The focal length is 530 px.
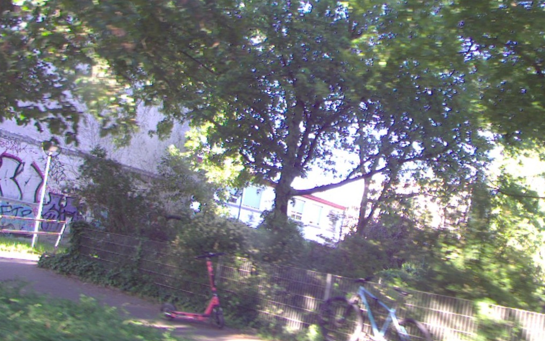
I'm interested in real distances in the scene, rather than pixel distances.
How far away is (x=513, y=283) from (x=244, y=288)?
454 centimetres

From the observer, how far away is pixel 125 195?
13.2 meters

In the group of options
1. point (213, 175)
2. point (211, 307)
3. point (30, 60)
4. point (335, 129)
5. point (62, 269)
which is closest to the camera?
point (30, 60)

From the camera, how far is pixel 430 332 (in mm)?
7005

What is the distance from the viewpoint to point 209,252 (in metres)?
9.86

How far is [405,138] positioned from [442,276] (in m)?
7.45

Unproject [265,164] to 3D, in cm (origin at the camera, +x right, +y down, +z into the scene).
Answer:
(-18, -15, 1515)

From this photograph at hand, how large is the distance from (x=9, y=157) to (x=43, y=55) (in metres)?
18.7

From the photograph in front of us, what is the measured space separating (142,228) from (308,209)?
1549 inches

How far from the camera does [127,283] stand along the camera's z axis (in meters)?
11.4

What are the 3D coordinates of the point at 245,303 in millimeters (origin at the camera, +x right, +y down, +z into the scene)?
(-471, 2229, 9081)

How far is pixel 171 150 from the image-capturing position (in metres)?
24.8

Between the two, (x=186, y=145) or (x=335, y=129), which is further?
(x=186, y=145)

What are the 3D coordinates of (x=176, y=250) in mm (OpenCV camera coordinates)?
(-1890, 1543, 10558)

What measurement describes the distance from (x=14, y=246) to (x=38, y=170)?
237 inches

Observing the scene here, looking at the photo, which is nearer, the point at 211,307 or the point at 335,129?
the point at 211,307

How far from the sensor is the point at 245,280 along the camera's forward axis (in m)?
9.65

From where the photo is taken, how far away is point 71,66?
5.44 m

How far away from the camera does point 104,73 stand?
6107mm

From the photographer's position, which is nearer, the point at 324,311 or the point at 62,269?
the point at 324,311

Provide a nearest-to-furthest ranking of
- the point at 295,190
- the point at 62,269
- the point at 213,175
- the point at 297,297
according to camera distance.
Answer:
the point at 297,297
the point at 62,269
the point at 295,190
the point at 213,175

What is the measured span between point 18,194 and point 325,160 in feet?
43.8

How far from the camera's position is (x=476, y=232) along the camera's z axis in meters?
7.80
